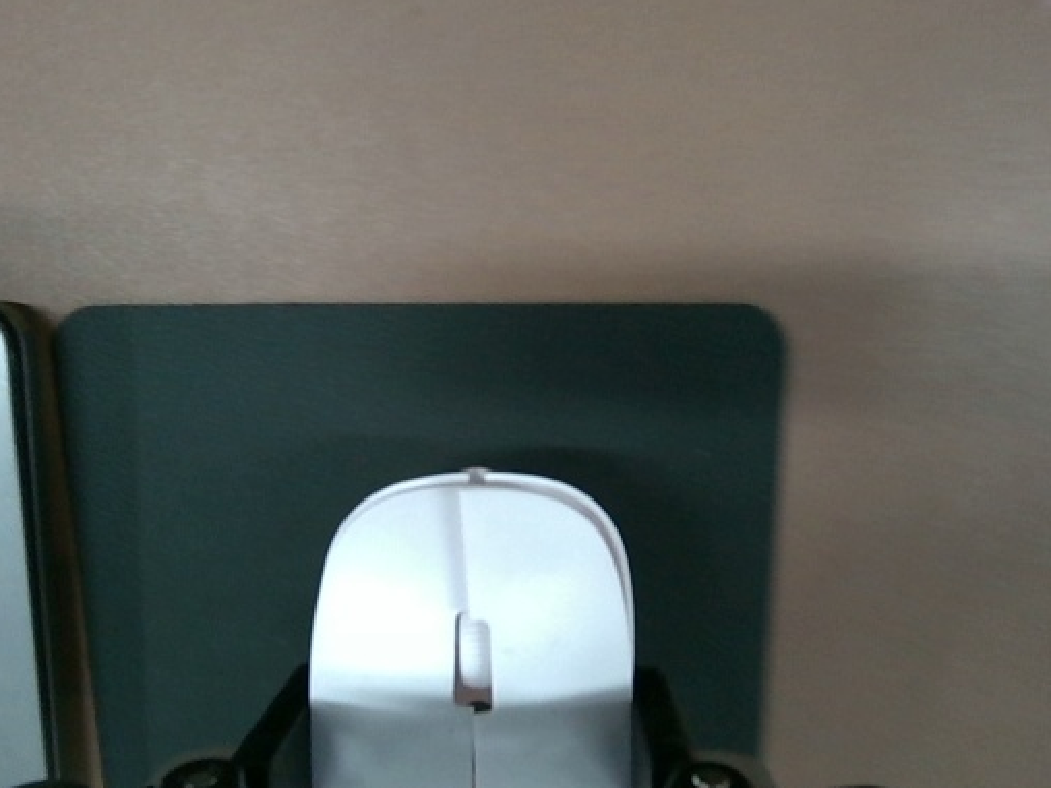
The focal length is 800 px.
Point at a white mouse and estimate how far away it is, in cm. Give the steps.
Location: (472, 648)
Edge pixels: (311, 693), (629, 693)
Size in pixels = 629 − 311 = 318 px
Physical size ≈ 5.4 cm
Depth = focal length × physical size ÷ size in pixels = 800 × 5.4 ÷ 318 = 13.6 cm
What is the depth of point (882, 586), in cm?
18.7
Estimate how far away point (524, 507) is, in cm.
13.6
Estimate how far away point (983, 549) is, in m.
0.185
